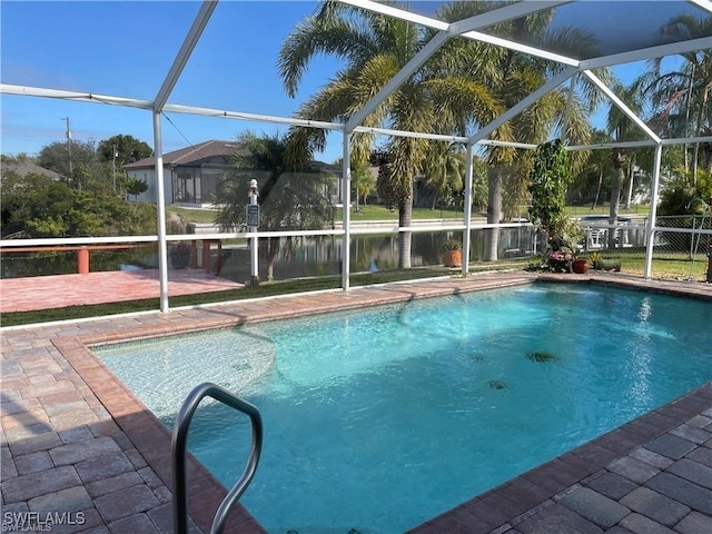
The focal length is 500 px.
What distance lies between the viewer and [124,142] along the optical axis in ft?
23.7

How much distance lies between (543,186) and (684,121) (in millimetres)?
8915

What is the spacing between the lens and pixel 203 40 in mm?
6352

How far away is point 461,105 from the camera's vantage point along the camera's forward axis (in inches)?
441

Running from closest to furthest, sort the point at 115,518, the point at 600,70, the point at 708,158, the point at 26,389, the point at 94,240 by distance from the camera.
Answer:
the point at 115,518, the point at 26,389, the point at 94,240, the point at 600,70, the point at 708,158

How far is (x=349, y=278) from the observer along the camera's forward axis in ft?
32.8

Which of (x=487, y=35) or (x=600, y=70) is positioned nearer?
(x=487, y=35)

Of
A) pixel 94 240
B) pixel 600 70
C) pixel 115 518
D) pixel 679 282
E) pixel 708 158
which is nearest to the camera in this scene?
pixel 115 518

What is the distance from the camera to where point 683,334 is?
292 inches

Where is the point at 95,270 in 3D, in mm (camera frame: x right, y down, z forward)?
(-4696, 70, 8945)

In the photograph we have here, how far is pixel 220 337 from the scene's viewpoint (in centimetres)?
648

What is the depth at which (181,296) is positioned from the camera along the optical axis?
8430 mm

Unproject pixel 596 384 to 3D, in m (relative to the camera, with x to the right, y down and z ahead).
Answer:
(2.71, 1.32, 5.58)

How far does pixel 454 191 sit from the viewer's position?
89.4ft

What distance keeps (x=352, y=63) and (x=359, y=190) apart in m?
27.8

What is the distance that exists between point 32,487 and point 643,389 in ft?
18.4

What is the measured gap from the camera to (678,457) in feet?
10.8

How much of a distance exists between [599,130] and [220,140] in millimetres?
19724

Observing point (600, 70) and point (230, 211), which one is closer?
point (230, 211)

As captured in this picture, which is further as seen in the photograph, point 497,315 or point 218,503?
point 497,315

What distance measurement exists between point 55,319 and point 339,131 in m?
5.36

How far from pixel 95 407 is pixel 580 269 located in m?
10.4

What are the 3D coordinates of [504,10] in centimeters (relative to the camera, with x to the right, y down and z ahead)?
(164, -283, 548)
